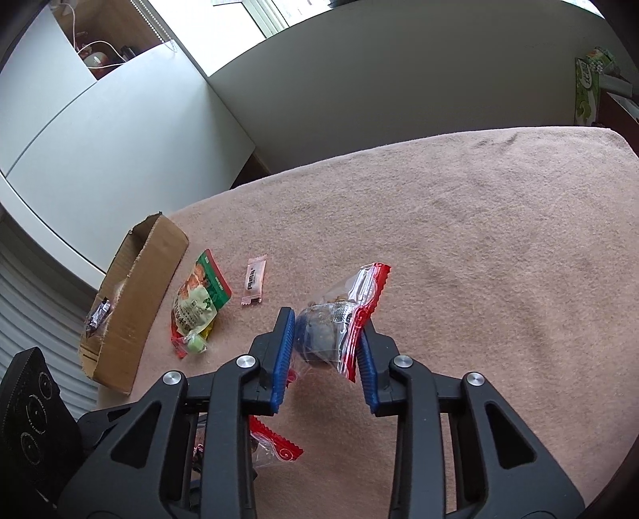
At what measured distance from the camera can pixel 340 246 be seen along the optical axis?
0.646 feet

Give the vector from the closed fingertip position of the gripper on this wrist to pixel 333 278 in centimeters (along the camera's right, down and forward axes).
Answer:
(0.9, -1.6, 5.4)

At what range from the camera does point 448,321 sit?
12.8cm

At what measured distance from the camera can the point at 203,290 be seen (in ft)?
0.70

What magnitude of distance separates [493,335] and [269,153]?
33.54 inches

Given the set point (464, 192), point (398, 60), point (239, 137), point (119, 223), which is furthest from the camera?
point (239, 137)

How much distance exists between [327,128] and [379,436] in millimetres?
753

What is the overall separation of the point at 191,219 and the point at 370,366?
0.39 m

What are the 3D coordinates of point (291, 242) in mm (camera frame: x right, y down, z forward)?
(-27, -8, 225)

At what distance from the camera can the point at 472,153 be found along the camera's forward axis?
0.609ft

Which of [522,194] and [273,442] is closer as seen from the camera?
[273,442]

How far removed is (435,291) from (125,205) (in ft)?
1.88

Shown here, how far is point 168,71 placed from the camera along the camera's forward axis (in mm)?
450

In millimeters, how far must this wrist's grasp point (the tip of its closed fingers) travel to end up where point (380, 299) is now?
47

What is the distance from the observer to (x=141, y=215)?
1.442 feet

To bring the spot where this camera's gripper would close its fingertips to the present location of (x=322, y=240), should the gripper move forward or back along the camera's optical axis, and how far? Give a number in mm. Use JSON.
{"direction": "forward", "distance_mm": 81}

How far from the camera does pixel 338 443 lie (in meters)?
0.11

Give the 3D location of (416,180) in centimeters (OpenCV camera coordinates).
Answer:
(8.5, -6.3, 20.0)

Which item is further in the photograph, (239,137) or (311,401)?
(239,137)

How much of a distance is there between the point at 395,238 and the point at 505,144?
0.16 m

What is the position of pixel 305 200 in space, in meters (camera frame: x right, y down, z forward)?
(-0.016, -0.053, 0.251)

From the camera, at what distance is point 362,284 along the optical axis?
112 millimetres

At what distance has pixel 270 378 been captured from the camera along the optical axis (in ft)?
0.24

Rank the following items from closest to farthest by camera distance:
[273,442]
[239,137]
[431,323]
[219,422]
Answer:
1. [219,422]
2. [273,442]
3. [431,323]
4. [239,137]

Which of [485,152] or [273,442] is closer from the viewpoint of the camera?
[273,442]

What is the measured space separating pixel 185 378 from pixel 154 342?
0.24 meters

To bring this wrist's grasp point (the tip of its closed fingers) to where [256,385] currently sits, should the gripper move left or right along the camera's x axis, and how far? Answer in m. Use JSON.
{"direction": "left", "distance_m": 0.023}
